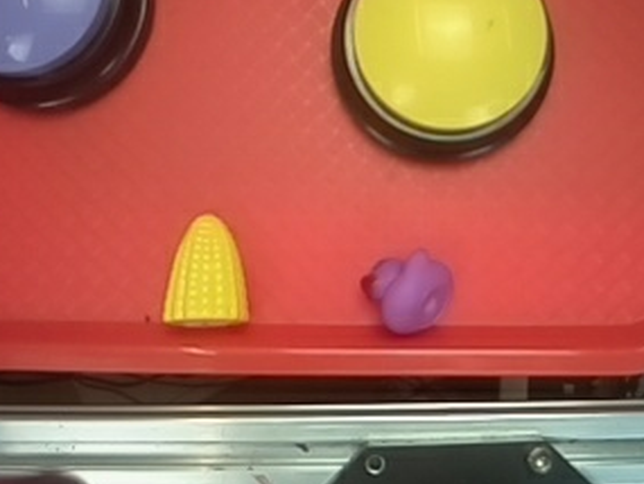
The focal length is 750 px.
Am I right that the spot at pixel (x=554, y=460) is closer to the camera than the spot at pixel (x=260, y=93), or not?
yes
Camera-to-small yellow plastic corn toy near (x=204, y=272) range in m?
about 0.280 m
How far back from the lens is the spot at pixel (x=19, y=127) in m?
about 0.311 m
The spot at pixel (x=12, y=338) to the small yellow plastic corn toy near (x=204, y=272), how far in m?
about 0.082 m
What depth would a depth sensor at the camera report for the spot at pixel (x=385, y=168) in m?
about 0.299 m
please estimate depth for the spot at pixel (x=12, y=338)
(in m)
about 0.296 m
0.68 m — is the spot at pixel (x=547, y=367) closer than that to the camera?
yes
